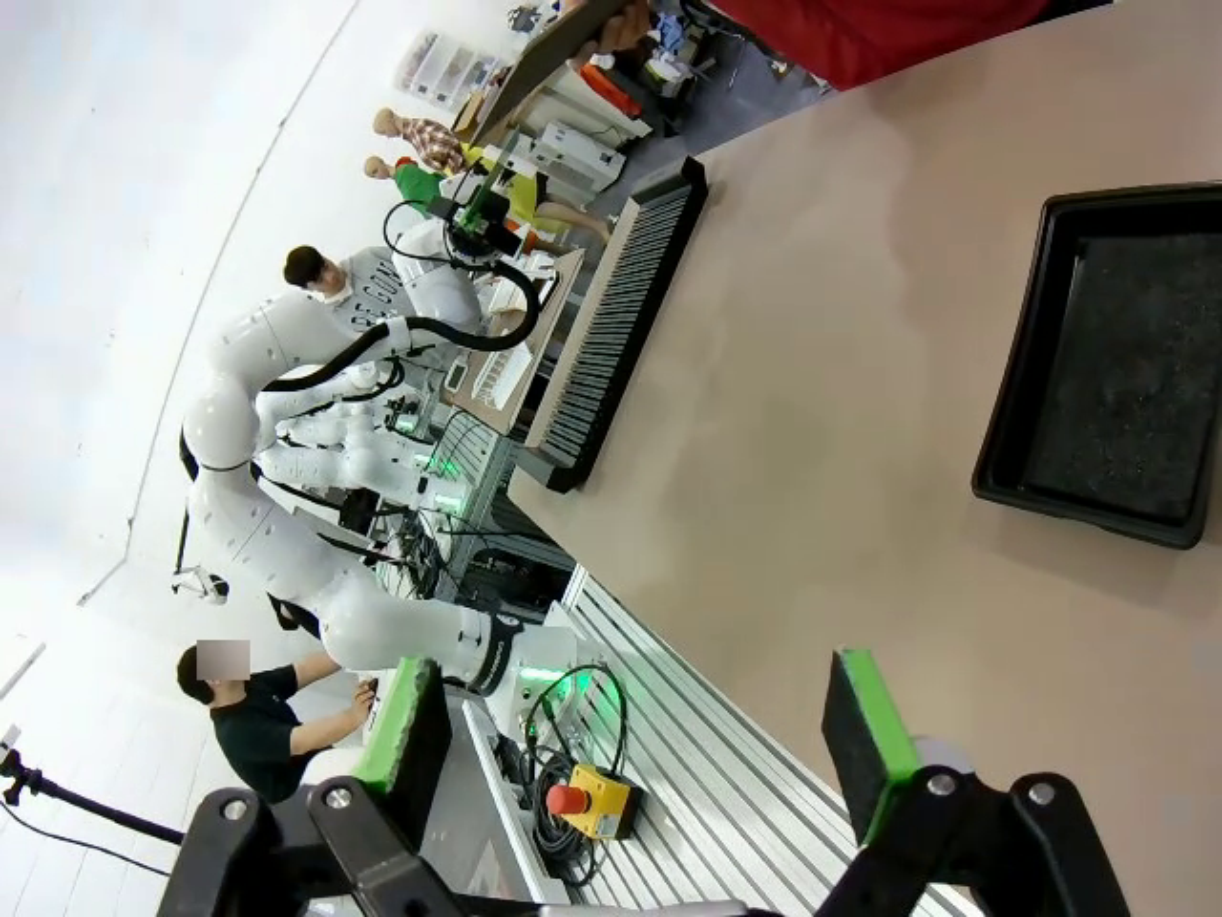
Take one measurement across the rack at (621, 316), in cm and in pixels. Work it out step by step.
True size ≈ 46.3 cm
Edge pixels: (546, 485), (680, 164)
Apparent size = √((680 − 546)² + (485 − 164)²) = 348 px
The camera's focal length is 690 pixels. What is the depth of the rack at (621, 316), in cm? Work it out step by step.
Depth = focal length × true size ÷ apparent size = 690 × 46.3 ÷ 348 = 91.8 cm
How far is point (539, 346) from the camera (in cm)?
195.4
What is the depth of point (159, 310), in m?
4.21
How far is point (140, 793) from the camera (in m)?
2.56
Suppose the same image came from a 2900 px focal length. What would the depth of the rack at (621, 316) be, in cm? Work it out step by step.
Depth = focal length × true size ÷ apparent size = 2900 × 46.3 ÷ 348 = 385.8 cm
